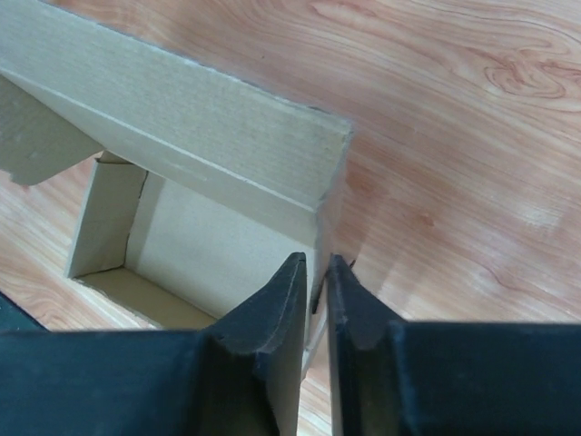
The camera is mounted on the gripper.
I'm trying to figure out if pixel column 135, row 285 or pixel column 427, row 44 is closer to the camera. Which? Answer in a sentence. Between pixel column 427, row 44 and pixel column 135, row 285, the nearer to the camera turns out to be pixel column 427, row 44.
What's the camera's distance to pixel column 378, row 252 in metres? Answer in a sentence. Pixel column 378, row 252 has a depth from the camera of 0.260 metres.
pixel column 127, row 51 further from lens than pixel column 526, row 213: no
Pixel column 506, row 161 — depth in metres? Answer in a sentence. The distance from the camera to pixel column 506, row 161 is 0.225 metres.
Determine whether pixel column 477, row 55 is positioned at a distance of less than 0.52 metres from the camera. yes
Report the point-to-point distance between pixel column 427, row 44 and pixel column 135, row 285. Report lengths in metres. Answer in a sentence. Measured point to point, pixel column 427, row 44 and pixel column 135, row 285 are 0.272 metres apart.
